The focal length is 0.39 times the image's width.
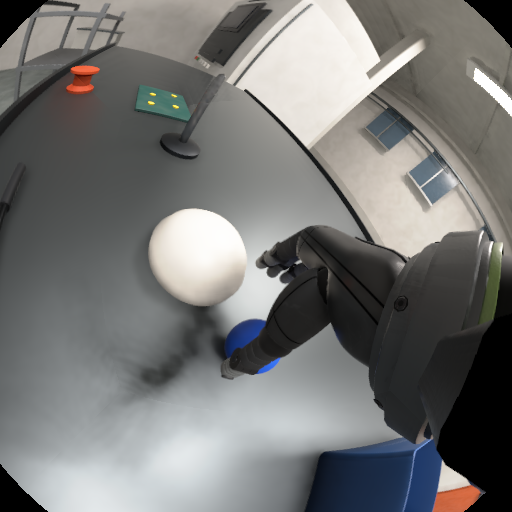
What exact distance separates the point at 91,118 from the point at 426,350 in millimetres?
430

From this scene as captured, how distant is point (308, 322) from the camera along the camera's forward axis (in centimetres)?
7.4

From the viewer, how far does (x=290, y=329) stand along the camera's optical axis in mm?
78

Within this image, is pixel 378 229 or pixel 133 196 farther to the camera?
pixel 378 229

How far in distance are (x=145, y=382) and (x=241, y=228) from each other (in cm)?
22.3

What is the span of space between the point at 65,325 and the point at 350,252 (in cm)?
18.8

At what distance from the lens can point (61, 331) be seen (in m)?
0.089

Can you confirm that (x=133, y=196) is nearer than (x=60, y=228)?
No

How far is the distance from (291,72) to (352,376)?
7.605 feet

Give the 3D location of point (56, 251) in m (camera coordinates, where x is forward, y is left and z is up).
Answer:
(0.110, 0.173, 0.004)

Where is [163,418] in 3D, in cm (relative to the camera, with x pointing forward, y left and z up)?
(10.5, 7.1, -12.5)

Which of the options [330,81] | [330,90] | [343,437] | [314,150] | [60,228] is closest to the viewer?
[60,228]

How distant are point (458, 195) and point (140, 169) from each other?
21.351 ft

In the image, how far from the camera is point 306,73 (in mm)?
1397

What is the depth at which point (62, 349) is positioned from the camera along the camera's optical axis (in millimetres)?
84

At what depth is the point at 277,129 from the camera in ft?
2.901

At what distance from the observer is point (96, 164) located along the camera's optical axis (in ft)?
0.567

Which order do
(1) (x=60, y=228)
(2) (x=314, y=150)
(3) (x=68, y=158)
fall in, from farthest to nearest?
(2) (x=314, y=150), (3) (x=68, y=158), (1) (x=60, y=228)

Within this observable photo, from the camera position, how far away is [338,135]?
18.341 ft

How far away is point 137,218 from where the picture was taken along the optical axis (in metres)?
0.183

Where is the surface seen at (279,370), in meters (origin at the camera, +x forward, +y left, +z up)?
(0.193, -0.026, -0.126)

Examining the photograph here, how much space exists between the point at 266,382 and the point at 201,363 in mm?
73

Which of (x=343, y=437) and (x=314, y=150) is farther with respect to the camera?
(x=314, y=150)
